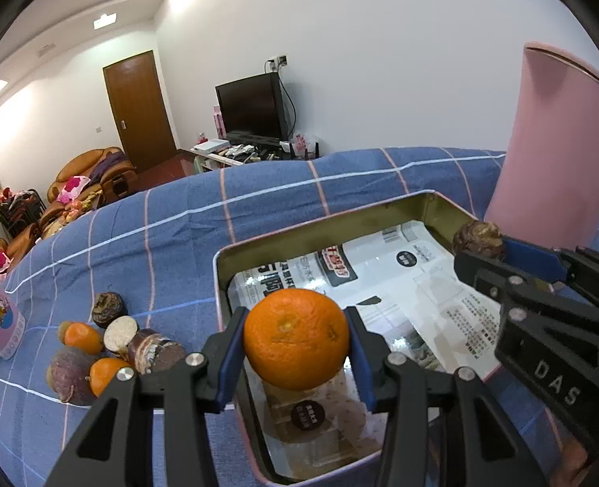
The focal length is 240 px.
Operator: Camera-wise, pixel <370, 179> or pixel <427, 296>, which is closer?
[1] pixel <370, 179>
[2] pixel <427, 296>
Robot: 2
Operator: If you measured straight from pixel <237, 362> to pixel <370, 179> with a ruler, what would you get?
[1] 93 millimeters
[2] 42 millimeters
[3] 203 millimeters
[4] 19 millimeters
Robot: 3
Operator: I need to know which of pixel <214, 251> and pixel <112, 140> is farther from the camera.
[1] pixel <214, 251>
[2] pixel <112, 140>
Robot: 2
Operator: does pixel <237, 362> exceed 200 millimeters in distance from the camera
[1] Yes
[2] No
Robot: 2
